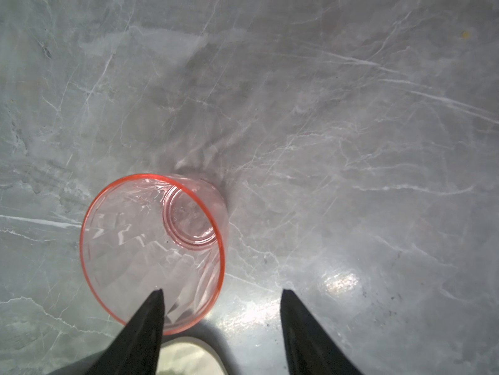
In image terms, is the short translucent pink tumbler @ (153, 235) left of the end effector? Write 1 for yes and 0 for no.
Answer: 1
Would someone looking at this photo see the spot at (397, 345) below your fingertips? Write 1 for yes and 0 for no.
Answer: 1
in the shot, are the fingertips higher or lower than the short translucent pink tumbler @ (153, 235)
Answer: lower
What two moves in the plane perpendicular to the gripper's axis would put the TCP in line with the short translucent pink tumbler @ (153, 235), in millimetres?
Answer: left: 64 millimetres; down: 53 millimetres
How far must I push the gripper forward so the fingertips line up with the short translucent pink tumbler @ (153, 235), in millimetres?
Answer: 104 millimetres
